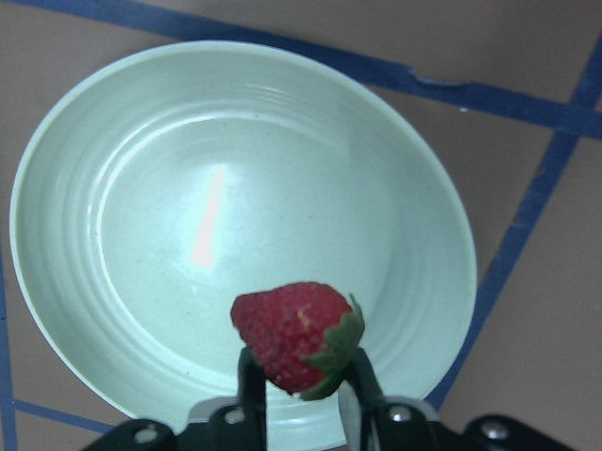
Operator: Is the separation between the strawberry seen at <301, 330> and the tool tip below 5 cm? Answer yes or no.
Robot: yes
